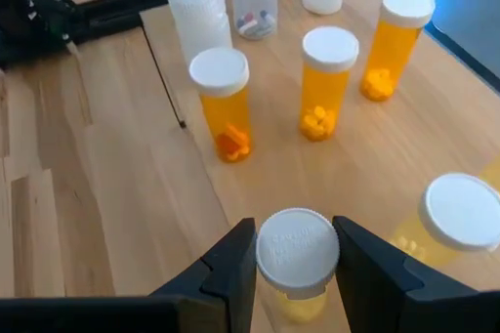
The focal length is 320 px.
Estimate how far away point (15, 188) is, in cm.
35.0
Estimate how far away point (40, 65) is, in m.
0.45
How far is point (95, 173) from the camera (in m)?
0.36
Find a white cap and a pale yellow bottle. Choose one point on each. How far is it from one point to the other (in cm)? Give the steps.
White cap: pixel (296, 240), depth ≈ 9.7 cm
Pale yellow bottle: pixel (457, 225), depth ≈ 10.1 cm
Difference in the image plane ≈ 5.2 cm
Depth difference = 10.1 - 9.7 = 0.4 cm
Straight-line distance = √(difference in the image plane² + depth difference²) = √(5.2² + 0.4²) = 5.2 cm
